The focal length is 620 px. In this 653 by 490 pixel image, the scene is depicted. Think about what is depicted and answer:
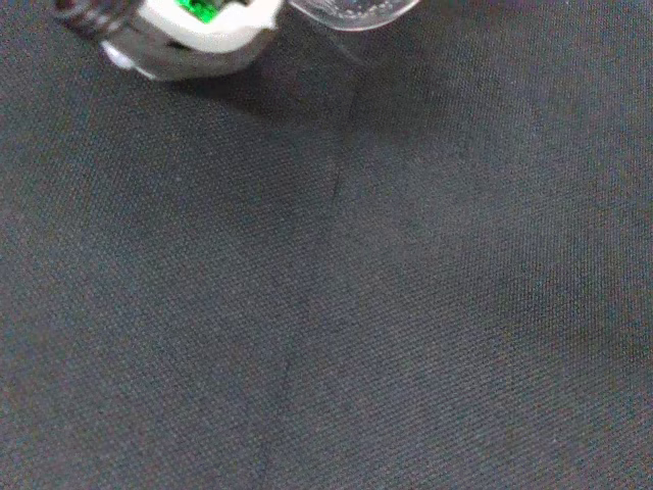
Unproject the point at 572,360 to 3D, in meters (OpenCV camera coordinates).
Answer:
(0.046, 0.022, 0.119)

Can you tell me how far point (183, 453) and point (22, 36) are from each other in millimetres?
83

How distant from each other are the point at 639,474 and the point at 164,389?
3.35 inches

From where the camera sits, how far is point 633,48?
0.155 metres

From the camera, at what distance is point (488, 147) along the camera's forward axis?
0.438 ft

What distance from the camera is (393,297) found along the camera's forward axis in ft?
0.379

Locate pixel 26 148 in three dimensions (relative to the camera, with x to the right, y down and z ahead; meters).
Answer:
(-0.053, -0.017, 0.110)

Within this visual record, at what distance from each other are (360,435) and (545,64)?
96mm

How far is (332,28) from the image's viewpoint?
0.136 m

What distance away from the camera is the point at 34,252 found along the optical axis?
0.340 ft

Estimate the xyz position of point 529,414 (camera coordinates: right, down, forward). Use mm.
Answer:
(36, 30, 113)

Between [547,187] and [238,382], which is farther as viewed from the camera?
[547,187]

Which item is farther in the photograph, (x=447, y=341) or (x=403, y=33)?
(x=403, y=33)

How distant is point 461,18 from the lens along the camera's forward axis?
0.479 feet

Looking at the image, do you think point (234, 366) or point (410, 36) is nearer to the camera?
point (234, 366)

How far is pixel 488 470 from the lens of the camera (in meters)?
0.107

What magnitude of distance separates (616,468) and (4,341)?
106mm

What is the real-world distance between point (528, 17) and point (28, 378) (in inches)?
5.20

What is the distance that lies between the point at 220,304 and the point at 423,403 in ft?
0.129

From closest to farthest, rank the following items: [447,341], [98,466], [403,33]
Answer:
[98,466] → [447,341] → [403,33]

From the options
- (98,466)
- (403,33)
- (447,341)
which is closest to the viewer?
(98,466)

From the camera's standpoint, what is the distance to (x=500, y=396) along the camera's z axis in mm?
113

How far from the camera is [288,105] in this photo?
12.6 centimetres
